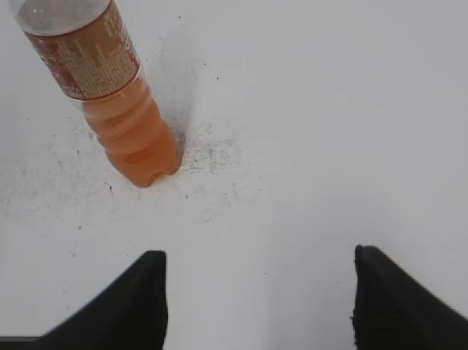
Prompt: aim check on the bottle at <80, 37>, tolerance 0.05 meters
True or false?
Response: false

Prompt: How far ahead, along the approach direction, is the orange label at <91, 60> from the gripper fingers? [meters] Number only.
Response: 0.185

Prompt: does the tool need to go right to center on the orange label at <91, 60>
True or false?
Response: false

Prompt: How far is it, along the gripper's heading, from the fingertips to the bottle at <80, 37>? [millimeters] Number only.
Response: 176

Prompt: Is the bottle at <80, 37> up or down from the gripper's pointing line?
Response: up

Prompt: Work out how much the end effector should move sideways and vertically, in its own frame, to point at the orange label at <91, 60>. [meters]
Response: 0.103 left / 0.037 up

